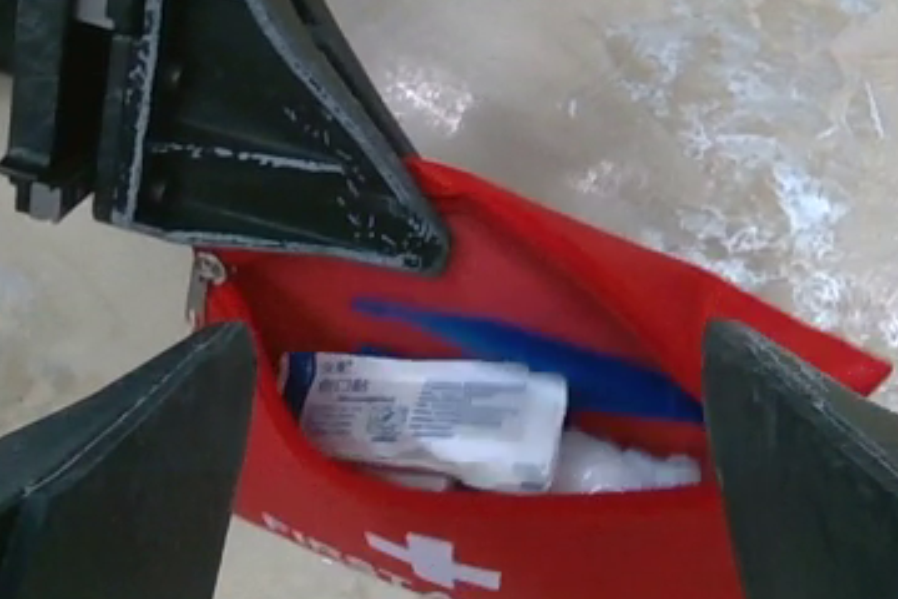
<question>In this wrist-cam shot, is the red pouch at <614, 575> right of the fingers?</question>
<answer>Yes.</answer>
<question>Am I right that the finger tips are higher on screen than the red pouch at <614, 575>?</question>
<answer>Yes.</answer>
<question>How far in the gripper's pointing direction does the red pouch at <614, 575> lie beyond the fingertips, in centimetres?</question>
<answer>Approx. 1.2cm.</answer>
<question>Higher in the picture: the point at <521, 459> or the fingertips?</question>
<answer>The fingertips.</answer>
